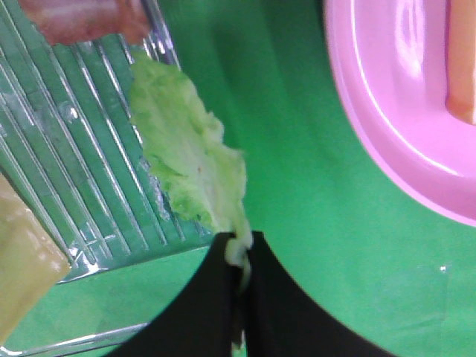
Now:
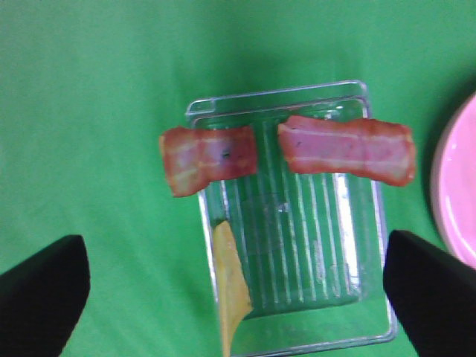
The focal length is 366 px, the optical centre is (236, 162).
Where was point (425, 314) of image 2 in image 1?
on the gripper
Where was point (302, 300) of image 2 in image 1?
[150, 250]
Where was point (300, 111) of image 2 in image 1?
out of view
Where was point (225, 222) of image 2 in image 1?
out of view
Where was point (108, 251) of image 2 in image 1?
out of view
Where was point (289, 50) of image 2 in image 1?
out of view
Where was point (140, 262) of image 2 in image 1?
out of view
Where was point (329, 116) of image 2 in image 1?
out of view
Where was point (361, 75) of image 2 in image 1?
out of view
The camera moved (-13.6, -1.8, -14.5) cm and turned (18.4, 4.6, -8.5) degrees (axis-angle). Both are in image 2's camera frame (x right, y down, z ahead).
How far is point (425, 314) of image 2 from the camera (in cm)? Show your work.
In image 1: it moves with the camera, so can't triangulate
Depth ~ 10.0 cm
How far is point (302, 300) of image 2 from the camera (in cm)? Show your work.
In image 1: (150, 250)
Lens distortion: small
Corrected for the turn = (150, 250) rotated by (-18.4, -4.6, 8.5) degrees = (80, 374)
Parallax in x = 80 - 302 = -222 px
Pixels from centre = 80 - 236 = -156 px
Depth = (focal length * move right - pixels from centre * move ahead) / parallax = (366 * (-13.6) - (-156) * (-14.5)) / (-222) = (-4977.6 - 2262) / (-222) = -7239.6 / (-222) = 32.6 cm
